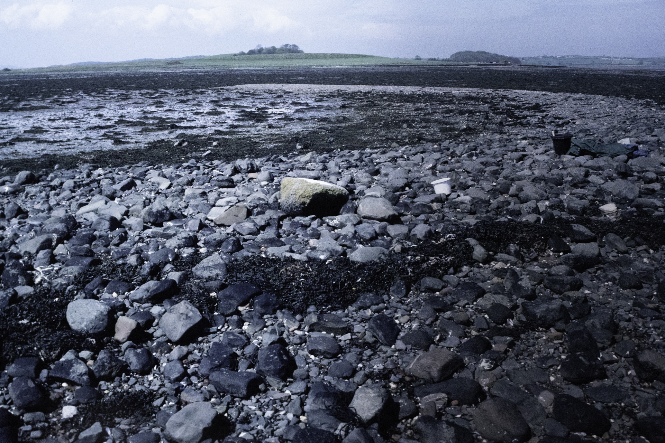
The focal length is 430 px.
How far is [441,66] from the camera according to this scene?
72296 mm

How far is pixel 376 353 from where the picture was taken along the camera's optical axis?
3402mm

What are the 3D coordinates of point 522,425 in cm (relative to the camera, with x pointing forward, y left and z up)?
(263, -116, -124)

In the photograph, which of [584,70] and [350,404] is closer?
[350,404]

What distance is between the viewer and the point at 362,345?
3.48 meters

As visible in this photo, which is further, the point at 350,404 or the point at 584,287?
the point at 584,287

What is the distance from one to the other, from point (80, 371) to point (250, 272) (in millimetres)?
1850

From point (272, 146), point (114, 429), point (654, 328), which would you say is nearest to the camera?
point (114, 429)

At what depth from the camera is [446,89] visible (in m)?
26.6

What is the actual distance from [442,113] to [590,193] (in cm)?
1062

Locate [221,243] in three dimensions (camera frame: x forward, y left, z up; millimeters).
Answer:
(5262, 1362, -274)

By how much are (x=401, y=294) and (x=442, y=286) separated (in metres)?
0.43

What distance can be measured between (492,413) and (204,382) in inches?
78.1

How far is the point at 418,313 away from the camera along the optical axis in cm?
385

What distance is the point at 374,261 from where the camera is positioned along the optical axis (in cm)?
469

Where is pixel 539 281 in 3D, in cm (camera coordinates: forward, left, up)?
(416, -200, -58)

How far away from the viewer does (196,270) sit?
15.0 feet

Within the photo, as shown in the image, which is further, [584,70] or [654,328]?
[584,70]

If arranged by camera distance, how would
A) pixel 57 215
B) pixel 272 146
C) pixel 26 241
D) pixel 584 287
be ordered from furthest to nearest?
pixel 272 146 > pixel 57 215 > pixel 26 241 > pixel 584 287

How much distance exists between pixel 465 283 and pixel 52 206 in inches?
246

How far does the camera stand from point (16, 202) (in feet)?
23.1

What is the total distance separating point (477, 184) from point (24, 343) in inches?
241

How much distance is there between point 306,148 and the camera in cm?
1060
